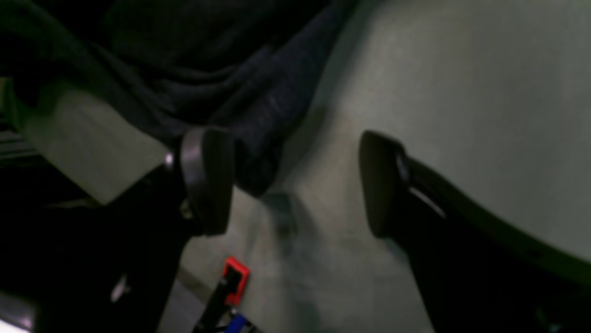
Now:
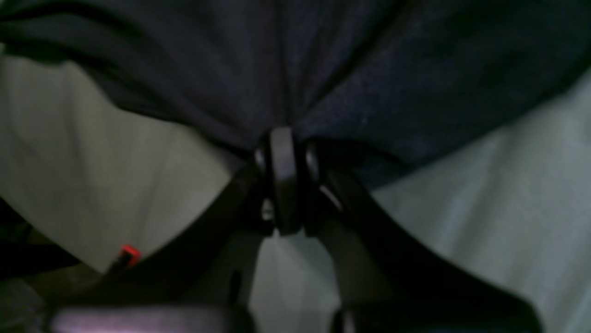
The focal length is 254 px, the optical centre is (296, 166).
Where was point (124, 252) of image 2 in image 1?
[229, 268]
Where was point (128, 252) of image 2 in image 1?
[233, 268]
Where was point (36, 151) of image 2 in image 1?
[109, 126]
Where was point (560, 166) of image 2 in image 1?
out of view
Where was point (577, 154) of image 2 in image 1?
out of view
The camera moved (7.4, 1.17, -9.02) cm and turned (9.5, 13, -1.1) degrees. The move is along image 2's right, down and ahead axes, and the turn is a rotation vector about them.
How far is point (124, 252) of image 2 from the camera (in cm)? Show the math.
Same point in image 1: (229, 268)
Lens distortion: small
With the camera's turn undone = (229, 268) rotated by (-9.5, -13, 1.1) degrees = (149, 332)
Disparity in y = 332 - 252 = 80 px
Pixels from centre = 332 - 166 = 166 px
Depth = (focal length × move down - pixels from centre × move ahead) / disparity = (254 × 1.17 - 166 × (-9.02)) / 80 = (297.18 - (-1497.32)) / 80 = 1794.5 / 80 = 22.4 cm
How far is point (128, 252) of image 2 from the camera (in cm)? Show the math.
Same point in image 1: (233, 268)
Lens distortion: small
With the camera's turn undone = (233, 268) rotated by (-9.5, -13, 1.1) degrees = (155, 332)
Disparity in y = 332 - 252 = 80 px
Pixels from centre = 332 - 166 = 166 px
Depth = (focal length × move down - pixels from centre × move ahead) / disparity = (254 × 1.17 - 166 × (-9.02)) / 80 = (297.18 - (-1497.32)) / 80 = 1794.5 / 80 = 22.4 cm
